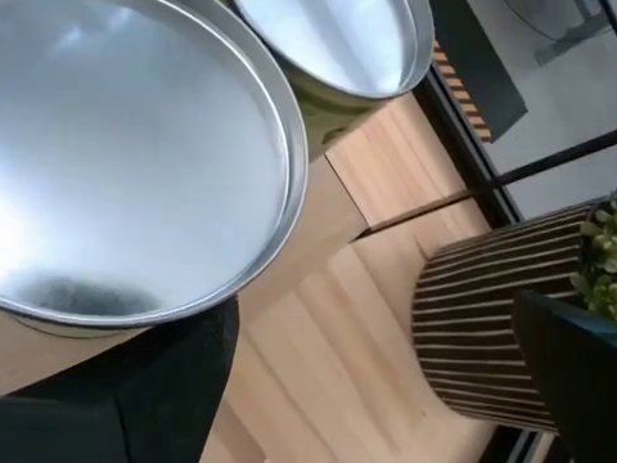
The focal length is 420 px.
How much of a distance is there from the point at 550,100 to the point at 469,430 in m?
2.515

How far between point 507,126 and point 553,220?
6.534 ft

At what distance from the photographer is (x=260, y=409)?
21.3cm

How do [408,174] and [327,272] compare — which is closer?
[327,272]

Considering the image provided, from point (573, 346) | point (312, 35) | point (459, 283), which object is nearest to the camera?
point (573, 346)

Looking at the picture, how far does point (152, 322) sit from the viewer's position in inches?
3.19

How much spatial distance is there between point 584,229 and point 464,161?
0.515ft

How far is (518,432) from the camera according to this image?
0.935 feet

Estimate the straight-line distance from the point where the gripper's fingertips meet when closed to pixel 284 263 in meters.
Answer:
0.088

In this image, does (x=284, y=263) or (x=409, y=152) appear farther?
(x=409, y=152)

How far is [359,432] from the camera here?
23.6cm

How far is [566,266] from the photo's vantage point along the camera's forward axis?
187 millimetres

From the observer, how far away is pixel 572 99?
239.6 centimetres

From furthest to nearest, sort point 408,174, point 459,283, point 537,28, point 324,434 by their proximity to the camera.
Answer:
1. point 537,28
2. point 408,174
3. point 459,283
4. point 324,434

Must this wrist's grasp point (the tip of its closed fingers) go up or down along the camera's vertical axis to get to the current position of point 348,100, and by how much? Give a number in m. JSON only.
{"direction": "up", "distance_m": 0.052}

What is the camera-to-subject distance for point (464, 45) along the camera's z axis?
1947 mm

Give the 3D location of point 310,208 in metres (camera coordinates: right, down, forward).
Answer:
(0.001, -0.011, 0.204)

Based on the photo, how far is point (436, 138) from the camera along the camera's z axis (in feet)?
1.098

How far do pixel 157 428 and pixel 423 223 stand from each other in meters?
0.262

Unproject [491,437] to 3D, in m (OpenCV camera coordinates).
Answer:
(0.131, 0.148, 0.286)

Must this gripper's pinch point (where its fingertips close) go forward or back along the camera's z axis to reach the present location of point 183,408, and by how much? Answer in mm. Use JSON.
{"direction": "back", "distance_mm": 29}

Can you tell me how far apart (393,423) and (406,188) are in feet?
0.525

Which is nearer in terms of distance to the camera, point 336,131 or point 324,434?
point 336,131

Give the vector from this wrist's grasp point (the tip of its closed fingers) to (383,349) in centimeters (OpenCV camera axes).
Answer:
(2.8, 5.5, 15.3)

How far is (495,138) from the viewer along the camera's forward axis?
1879mm

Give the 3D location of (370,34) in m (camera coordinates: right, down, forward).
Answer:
(0.017, -0.053, 0.112)
